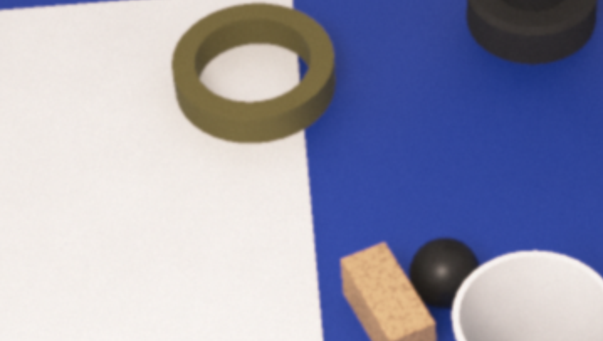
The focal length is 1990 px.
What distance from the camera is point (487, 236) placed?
4.043 feet

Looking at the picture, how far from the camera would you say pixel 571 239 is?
122.6 cm

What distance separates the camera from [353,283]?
117.5 cm

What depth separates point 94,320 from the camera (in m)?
1.204
